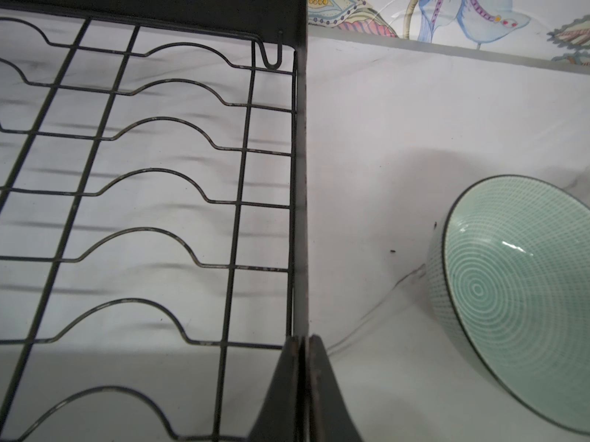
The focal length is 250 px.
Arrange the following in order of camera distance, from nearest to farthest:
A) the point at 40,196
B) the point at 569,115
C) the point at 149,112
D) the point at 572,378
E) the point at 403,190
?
the point at 572,378 → the point at 40,196 → the point at 149,112 → the point at 403,190 → the point at 569,115

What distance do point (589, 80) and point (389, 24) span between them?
233mm

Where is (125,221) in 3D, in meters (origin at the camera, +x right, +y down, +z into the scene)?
(-0.101, 0.000, 0.151)

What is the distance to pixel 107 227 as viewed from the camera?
0.488 feet

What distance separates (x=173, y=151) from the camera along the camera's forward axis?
6.51 inches

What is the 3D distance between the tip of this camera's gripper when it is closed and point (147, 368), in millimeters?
94

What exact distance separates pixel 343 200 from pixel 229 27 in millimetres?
142

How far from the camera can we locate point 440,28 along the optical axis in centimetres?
28.0

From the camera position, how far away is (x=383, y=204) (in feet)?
0.62

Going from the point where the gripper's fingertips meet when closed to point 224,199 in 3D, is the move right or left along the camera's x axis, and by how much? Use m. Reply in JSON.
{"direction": "left", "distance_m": 0.048}

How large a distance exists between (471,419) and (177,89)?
28.0 centimetres

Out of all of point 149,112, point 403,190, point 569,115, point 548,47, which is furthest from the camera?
point 548,47

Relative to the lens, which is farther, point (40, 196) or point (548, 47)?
point (548, 47)

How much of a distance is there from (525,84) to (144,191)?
374mm

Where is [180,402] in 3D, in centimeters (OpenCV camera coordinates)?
(-6.0, 8.9, 13.6)

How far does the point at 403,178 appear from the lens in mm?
199

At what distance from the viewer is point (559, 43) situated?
11.35 inches

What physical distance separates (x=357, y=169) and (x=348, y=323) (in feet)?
0.35

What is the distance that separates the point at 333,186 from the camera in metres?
0.19

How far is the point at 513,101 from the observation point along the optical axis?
242 mm

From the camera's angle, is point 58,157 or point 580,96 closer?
point 58,157

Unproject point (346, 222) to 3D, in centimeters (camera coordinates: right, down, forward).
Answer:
(3.8, 0.1, 18.2)

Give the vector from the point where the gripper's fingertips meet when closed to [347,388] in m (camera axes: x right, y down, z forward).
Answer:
(0.030, 0.046, 0.054)

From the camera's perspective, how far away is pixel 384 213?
0.19 m

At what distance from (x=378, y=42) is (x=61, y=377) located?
0.36 meters

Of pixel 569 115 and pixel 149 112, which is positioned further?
pixel 569 115

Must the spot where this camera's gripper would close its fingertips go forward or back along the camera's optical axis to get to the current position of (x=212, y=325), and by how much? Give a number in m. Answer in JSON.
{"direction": "forward", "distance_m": 0.050}
